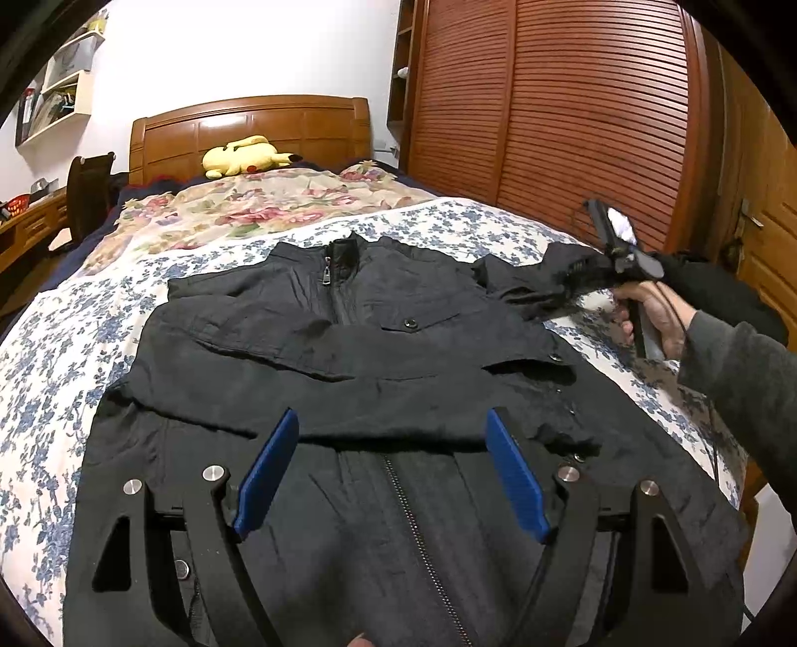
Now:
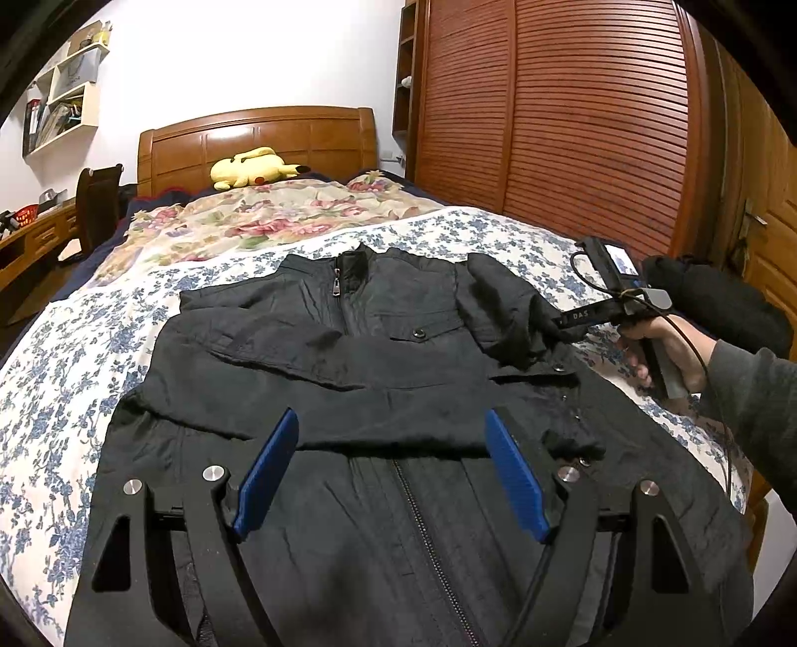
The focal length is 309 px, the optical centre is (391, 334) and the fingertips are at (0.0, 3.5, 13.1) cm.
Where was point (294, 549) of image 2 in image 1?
[279, 544]
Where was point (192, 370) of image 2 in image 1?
[176, 359]
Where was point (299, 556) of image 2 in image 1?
[284, 551]
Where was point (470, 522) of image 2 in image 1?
[463, 518]
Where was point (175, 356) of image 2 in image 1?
[159, 345]
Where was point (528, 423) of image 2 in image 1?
[522, 416]
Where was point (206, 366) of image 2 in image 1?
[191, 355]
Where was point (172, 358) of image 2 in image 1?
[156, 347]
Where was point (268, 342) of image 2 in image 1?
[255, 331]
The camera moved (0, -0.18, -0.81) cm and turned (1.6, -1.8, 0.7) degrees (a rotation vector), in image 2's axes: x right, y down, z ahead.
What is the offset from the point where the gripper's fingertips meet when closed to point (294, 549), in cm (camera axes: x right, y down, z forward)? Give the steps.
Same point in image 1: (279, 544)
Lens distortion: too large to triangulate
Estimated depth ≈ 14.6 cm
Right of the camera ≈ -5.9 cm
Down from the camera ≈ 13.0 cm
From the fingertips = (right, down, depth) - fingertips = (-5.9, 13.0, 14.6) - (0.0, 3.5, 13.1) = (-5.9, 9.5, 1.5) cm
Between the fingers? no
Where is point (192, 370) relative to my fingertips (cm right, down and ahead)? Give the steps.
Same point in image 1: (176, 359)
Lens distortion: too large to triangulate
Estimated depth ≈ 26.0 cm
Right of the camera ≈ -19.9 cm
Down from the camera ≈ 3.6 cm
From the fingertips = (right, down, depth) - fingertips = (-19.9, 3.6, 26.0) - (0.0, 3.5, 13.1) = (-19.9, 0.1, 12.9) cm
Between the fingers? no
